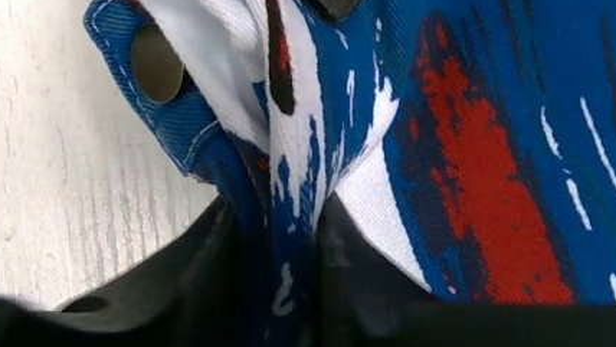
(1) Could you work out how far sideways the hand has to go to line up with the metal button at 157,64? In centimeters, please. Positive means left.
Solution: 2.6
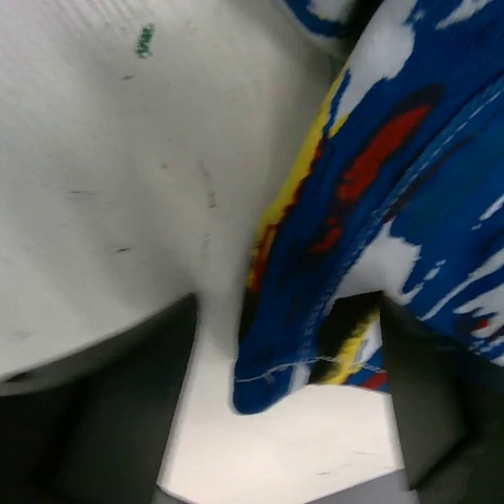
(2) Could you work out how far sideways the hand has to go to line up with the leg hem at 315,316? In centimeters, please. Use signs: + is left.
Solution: -1.1
